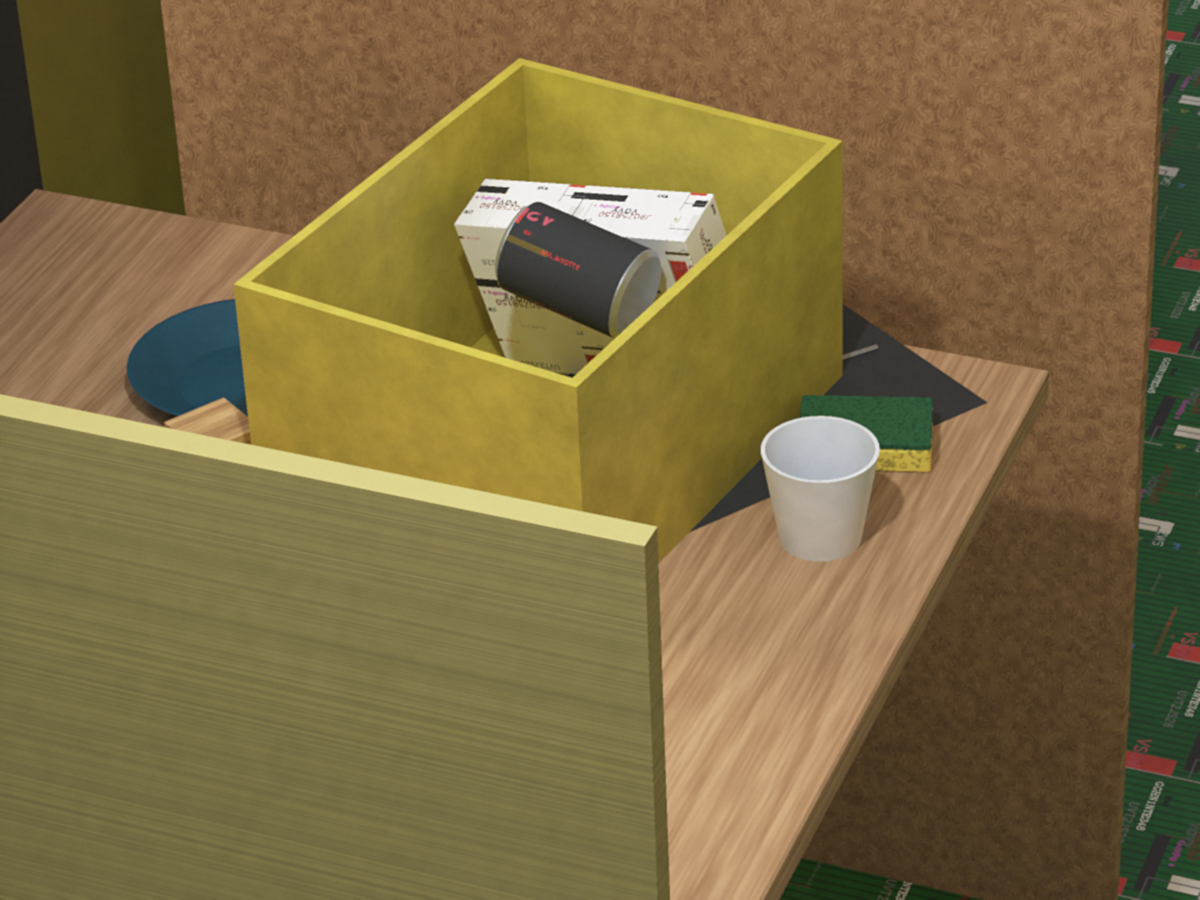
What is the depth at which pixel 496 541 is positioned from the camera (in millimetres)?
2088

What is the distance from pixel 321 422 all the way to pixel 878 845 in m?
1.19

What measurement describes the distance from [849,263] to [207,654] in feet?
4.12

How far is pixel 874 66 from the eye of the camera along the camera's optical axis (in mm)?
3228

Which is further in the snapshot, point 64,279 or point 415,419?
point 64,279

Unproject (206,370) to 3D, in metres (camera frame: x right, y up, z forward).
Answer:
(-0.326, 0.066, 3.018)

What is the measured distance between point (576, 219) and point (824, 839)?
3.754 feet

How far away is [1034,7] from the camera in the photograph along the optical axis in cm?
313.6

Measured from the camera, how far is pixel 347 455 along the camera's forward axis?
274.4 cm

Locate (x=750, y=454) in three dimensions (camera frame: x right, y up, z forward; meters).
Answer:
(0.119, -0.004, 2.868)

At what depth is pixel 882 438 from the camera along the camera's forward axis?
2.86 metres

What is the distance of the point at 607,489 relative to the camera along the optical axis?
8.748 ft

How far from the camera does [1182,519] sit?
13.953ft

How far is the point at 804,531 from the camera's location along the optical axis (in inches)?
108.34

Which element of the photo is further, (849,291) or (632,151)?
(849,291)

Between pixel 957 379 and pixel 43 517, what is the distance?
0.99 metres

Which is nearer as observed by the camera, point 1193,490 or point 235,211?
point 235,211

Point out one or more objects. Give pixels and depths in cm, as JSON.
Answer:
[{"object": "cup", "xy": [820, 484], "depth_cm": 271.4}]
